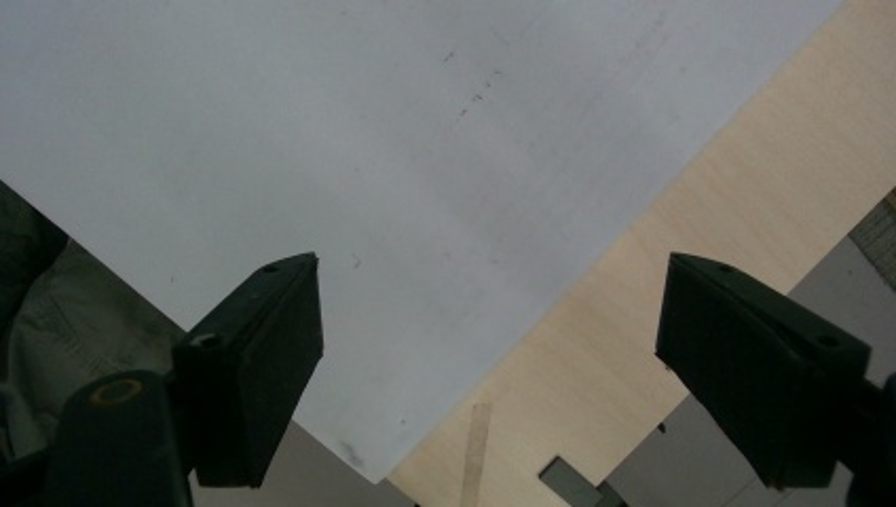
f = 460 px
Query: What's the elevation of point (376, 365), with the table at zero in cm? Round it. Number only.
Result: 2
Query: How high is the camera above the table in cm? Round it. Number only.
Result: 29
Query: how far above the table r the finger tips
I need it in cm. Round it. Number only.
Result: 18
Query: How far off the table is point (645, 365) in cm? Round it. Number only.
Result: 0
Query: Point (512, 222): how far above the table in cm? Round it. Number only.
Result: 2
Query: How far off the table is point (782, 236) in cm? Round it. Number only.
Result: 0
